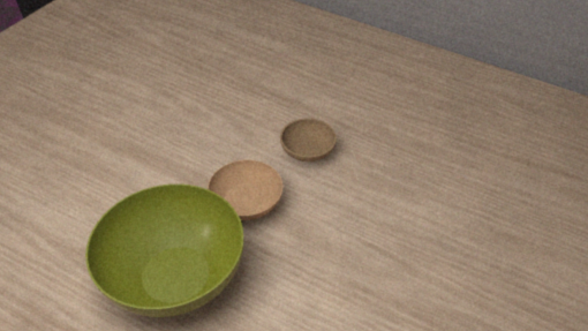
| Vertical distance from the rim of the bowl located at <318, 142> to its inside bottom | 25 mm |
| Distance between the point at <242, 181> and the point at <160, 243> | 149 mm |
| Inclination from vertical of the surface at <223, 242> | 43 degrees |
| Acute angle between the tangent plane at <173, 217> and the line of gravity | 39 degrees |
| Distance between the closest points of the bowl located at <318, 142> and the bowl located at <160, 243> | 155 mm |
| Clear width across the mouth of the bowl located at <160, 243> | 175 mm |
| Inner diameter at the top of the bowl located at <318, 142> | 79 mm |
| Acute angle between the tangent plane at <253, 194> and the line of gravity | 90 degrees |
